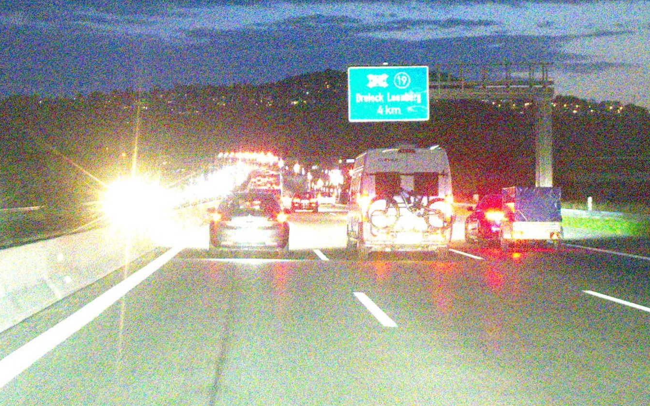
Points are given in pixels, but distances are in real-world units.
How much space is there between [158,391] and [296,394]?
3.48 feet

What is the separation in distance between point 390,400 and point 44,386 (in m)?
2.73

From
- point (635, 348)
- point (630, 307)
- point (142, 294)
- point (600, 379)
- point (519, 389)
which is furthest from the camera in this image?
point (142, 294)

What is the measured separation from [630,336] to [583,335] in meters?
0.50

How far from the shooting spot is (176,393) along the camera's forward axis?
40.9ft

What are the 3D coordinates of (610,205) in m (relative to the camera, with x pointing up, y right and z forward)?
(-0.10, 11.60, 67.51)

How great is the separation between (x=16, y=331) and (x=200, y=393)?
494cm

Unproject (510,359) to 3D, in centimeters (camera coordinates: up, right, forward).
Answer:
(-144, 171, 1529)

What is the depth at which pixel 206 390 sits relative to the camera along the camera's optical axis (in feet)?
41.4

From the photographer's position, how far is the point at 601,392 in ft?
41.9

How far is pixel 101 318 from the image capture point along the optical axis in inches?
766

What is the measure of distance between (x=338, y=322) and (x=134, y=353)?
442cm

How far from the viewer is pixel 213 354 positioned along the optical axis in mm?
15404

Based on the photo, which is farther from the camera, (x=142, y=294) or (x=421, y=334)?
(x=142, y=294)

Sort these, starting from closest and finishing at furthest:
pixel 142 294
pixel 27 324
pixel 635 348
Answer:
pixel 635 348 → pixel 27 324 → pixel 142 294

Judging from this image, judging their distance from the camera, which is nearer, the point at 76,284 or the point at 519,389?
the point at 519,389

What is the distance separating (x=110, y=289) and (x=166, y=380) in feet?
39.2

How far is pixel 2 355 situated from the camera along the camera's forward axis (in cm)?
1500

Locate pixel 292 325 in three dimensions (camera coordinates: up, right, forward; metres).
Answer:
(-1.40, -0.38, 18.95)

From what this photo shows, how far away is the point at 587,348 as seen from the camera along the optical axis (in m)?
16.5

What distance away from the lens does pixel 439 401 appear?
1221cm

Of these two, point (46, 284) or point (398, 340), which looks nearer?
point (398, 340)

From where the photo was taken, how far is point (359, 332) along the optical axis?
1800cm
